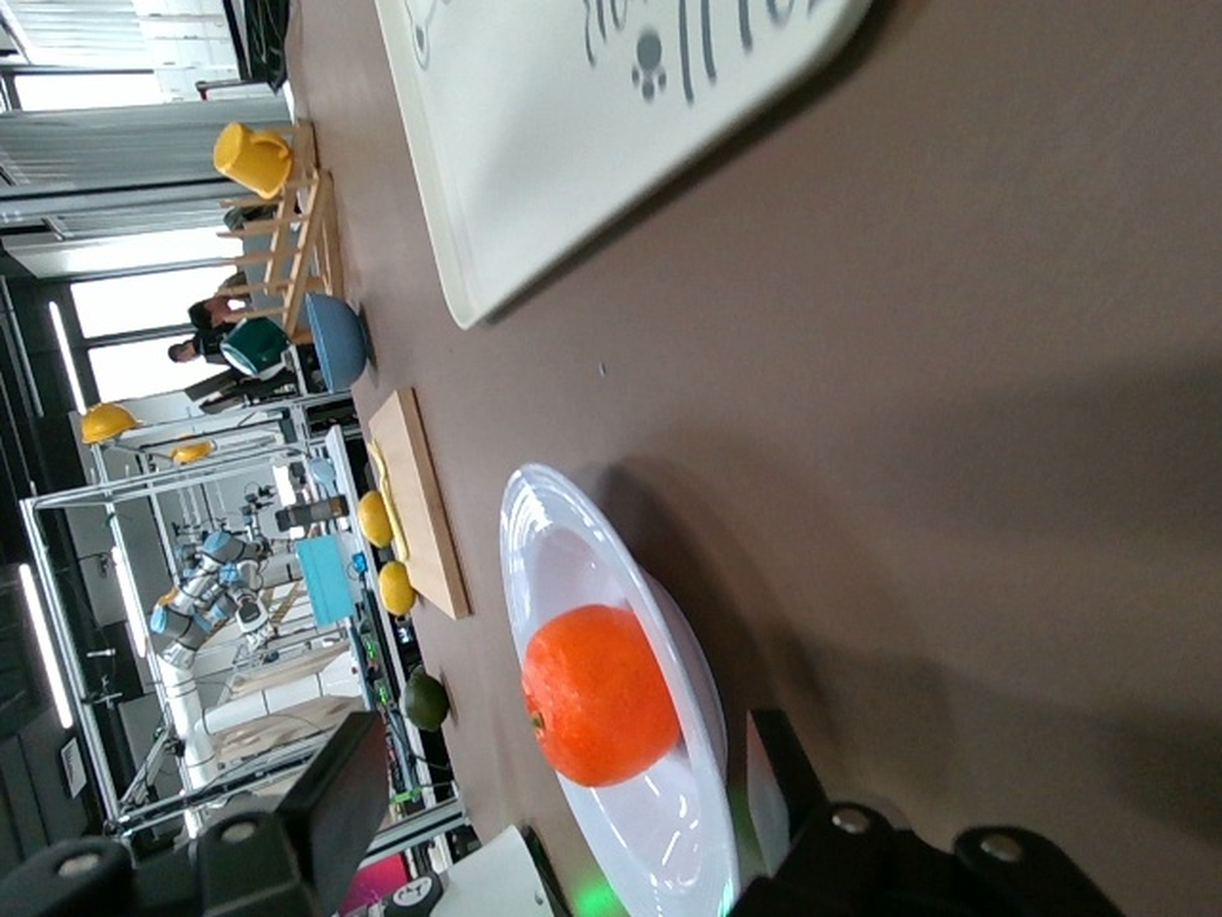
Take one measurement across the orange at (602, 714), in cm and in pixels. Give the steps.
Physical size ≈ 7.0 cm
Opposite edges: (560, 615), (629, 777)
Size in pixels = √((629 - 560)² + (777 - 615)²) = 176 px
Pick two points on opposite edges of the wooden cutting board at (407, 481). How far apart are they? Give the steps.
Physical size ≈ 24.1 cm
Opposite edges: (386, 399), (441, 610)
Size in pixels = √((441 - 386)² + (610 - 399)²) = 218 px
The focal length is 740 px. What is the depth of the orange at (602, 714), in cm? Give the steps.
Depth = focal length × physical size / size in pixels = 740 × 7.0 / 176 = 29.4 cm
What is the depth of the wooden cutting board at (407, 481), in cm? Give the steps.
Depth = focal length × physical size / size in pixels = 740 × 24.1 / 218 = 81.8 cm
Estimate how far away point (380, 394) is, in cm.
94.3
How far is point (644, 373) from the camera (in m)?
0.282
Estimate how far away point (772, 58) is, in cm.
17.6
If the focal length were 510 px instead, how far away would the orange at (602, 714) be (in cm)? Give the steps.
Depth = focal length × physical size / size in pixels = 510 × 7.0 / 176 = 20.3 cm
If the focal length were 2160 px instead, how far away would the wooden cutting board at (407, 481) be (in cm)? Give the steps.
Depth = focal length × physical size / size in pixels = 2160 × 24.1 / 218 = 238.8 cm
